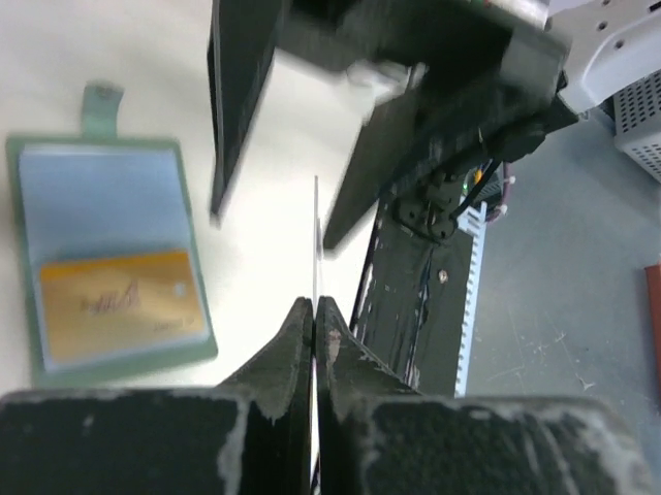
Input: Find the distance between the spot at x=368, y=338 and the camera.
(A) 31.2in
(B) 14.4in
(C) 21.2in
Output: (B) 14.4in
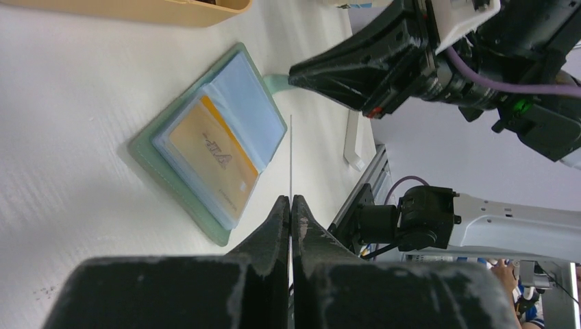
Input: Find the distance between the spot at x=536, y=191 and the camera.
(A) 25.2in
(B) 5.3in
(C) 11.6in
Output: (A) 25.2in
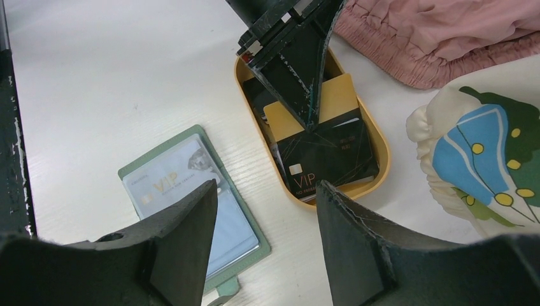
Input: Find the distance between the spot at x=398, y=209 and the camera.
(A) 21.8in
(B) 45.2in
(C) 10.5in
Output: (C) 10.5in
